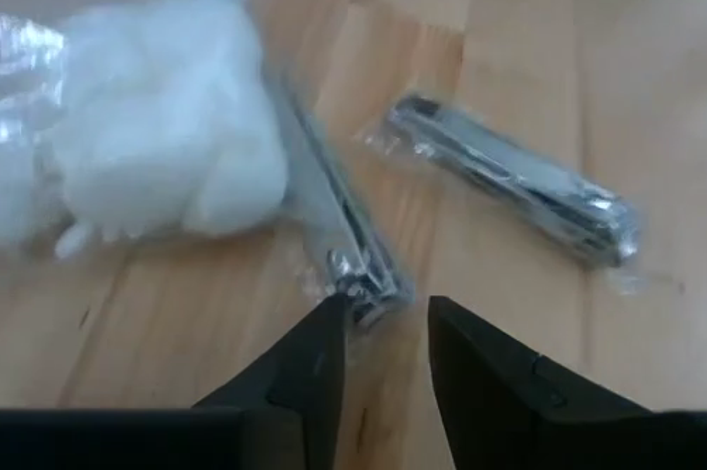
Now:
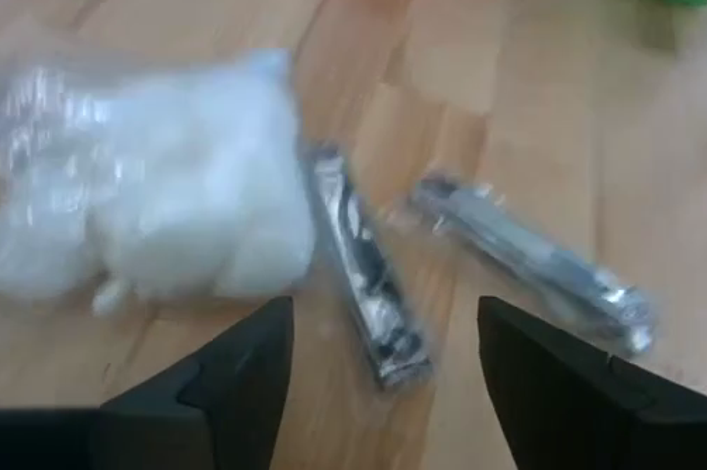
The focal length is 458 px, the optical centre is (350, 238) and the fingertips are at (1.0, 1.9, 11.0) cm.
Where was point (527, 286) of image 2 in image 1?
[512, 199]
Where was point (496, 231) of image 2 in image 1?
[479, 147]
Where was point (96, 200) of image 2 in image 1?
[48, 139]
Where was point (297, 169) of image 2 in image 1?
[264, 97]
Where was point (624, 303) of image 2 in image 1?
[612, 211]
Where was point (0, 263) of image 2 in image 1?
out of view
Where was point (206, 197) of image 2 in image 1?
[166, 129]
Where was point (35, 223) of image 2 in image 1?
out of view
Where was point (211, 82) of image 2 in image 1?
[165, 9]
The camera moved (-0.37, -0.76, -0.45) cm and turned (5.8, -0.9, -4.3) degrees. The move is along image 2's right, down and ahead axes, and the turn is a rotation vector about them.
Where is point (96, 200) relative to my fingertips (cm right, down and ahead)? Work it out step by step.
Same point in image 1: (48, 139)
Lens distortion: small
Corrected for the turn = (48, 139) rotated by (-5.8, 0.9, 4.3) degrees = (70, 166)
Parallax in y = 166 - 200 = -34 px
Pixels from centre = 166 - 238 = -72 px
Depth = (focal length · move down - pixels from centre · move ahead) / parallax = (458 · (-0.76) - (-72) · (-0.45)) / (-34) = (-348.08 - 32.4) / (-34) = -380.48 / (-34) = 11.2 cm
Right of the camera = (x - centre x) · depth / focal length = (96 - 350) · 11.2 / 458 = -6.2 cm
Down from the camera = (y - centre y) · depth / focal length = (200 - 238) · 11.2 / 458 = -0.9 cm
Offset = (right, down, depth) - fingertips = (-6.2, -0.9, 11.2) - (1.0, 1.9, 11.0) = (-7.2, -2.8, 0.2) cm
Between the fingers? no
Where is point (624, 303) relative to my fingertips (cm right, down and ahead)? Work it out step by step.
Same point in image 1: (612, 211)
Lens distortion: small
Corrected for the turn = (612, 211) rotated by (-5.8, 0.9, 4.3) degrees = (622, 278)
Parallax in y = 278 - 303 = -25 px
Pixels from centre = 278 - 238 = 40 px
Depth = (focal length · move down - pixels from centre · move ahead) / parallax = (458 · (-0.76) - 40 · (-0.45)) / (-25) = (-348.08 - (-18)) / (-25) = -330.08 / (-25) = 13.2 cm
Right of the camera = (x - centre x) · depth / focal length = (624 - 350) · 13.2 / 458 = 7.9 cm
Down from the camera = (y - centre y) · depth / focal length = (303 - 238) · 13.2 / 458 = 1.9 cm
Offset = (right, down, depth) - fingertips = (7.9, 1.9, 13.2) - (1.0, 1.9, 11.0) = (6.9, 0.0, 2.2) cm
Between the fingers? no
